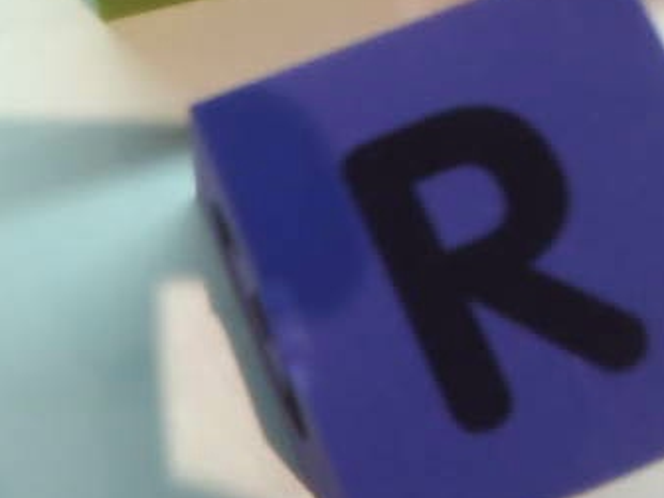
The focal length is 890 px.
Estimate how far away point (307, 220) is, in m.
0.091
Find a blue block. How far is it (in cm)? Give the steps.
Location: (512, 289)
Endpoints: (399, 30), (587, 487)
Span in pixels = √((587 − 399)² + (487 − 30)²) = 494 px
Real span ≈ 4.9 cm
Depth = focal length × real span ÷ span in pixels = 890 × 4.9 ÷ 494 = 8.8 cm
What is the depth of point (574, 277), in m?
0.091
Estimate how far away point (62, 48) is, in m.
0.147
